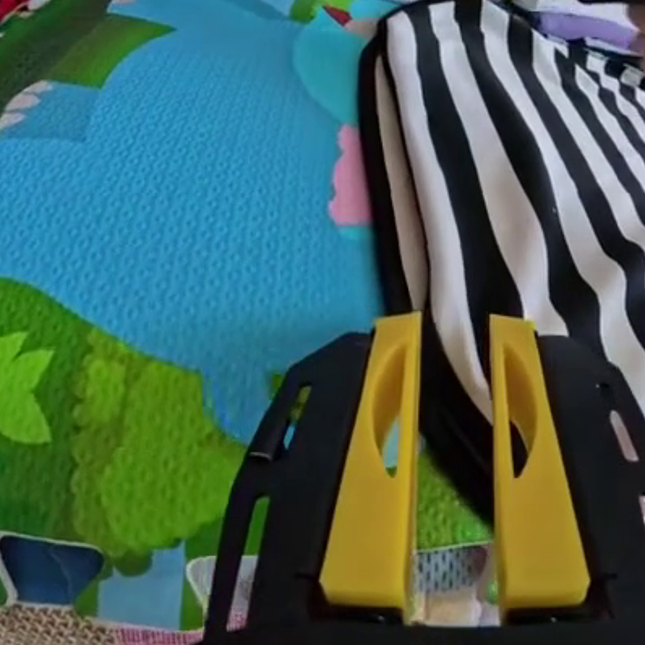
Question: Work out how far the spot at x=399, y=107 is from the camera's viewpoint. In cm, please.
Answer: It's about 40.4 centimetres away.

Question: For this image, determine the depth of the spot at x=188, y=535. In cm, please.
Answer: Roughly 21.6 centimetres from the viewpoint.

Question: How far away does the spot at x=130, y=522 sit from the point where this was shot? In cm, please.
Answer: 21.3 centimetres from the camera.

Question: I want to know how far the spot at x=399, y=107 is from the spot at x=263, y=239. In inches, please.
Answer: They're about 8.0 inches apart.

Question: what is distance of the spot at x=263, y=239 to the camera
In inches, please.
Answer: That's 12.4 inches.

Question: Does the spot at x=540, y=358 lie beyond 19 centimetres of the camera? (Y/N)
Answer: N

